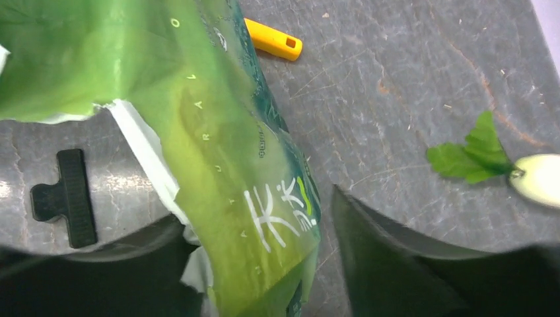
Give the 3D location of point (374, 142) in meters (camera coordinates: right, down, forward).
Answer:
(0.114, -0.019, 0.340)

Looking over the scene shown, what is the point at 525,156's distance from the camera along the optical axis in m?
0.358

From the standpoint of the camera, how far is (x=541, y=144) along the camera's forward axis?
0.365 meters

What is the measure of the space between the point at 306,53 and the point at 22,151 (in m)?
0.334

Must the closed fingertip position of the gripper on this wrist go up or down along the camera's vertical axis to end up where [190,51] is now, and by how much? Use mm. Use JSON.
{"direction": "up", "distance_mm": 63}

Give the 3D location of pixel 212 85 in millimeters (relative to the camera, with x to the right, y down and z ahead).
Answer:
(-29, -32, 122)

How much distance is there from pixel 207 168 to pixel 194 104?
1.06 inches

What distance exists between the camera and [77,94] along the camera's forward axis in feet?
0.338

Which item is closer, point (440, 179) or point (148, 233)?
point (148, 233)

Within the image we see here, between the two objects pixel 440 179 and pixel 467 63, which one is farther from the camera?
pixel 467 63

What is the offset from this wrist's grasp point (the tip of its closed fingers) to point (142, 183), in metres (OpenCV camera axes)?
(-0.142, 0.008, 0.149)

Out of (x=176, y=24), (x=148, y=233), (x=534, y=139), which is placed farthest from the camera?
(x=534, y=139)

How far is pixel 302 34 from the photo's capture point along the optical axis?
0.370m

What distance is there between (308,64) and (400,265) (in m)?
0.325

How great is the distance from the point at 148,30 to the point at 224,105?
4.0 centimetres

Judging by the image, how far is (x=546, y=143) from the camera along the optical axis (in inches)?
14.43

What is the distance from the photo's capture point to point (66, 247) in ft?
0.900

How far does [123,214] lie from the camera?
288mm

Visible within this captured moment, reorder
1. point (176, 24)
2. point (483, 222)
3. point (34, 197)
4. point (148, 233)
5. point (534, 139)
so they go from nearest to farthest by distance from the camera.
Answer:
1. point (148, 233)
2. point (176, 24)
3. point (34, 197)
4. point (483, 222)
5. point (534, 139)

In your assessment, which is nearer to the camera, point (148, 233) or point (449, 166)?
point (148, 233)

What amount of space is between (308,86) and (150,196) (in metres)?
0.220

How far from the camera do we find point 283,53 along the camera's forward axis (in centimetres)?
34.3

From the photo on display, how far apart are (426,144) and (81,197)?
388mm

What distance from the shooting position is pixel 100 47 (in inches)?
4.06

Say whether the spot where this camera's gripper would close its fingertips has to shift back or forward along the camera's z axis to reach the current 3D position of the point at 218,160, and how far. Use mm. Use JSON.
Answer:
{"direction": "back", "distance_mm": 36}

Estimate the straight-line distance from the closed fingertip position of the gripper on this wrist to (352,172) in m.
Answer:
0.198

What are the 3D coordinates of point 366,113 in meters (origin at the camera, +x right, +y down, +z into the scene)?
(0.107, -0.056, 0.349)
